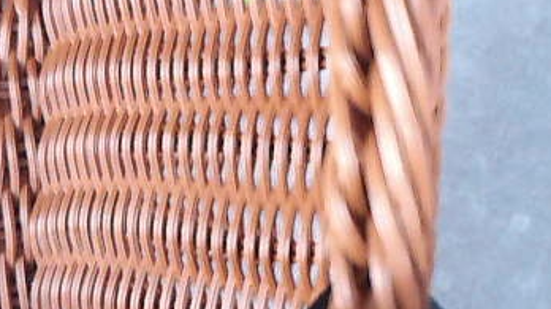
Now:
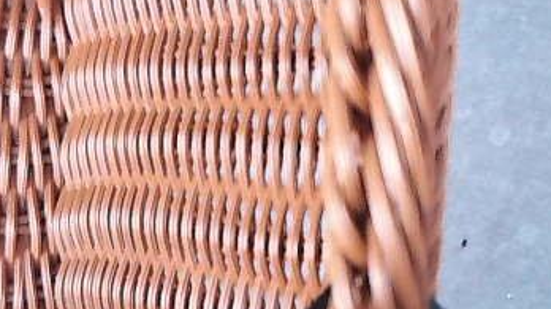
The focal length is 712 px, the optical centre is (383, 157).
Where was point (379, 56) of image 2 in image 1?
moved
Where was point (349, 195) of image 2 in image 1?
moved
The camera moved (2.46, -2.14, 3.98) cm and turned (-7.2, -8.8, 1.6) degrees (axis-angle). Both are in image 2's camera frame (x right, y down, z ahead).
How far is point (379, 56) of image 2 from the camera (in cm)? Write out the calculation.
Match in image 1: it moved, so can't triangulate
Depth by eye ≈ 9.4 cm
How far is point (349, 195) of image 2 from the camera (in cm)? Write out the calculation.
Match in image 1: it moved, so can't triangulate
Depth by eye ≈ 9.5 cm
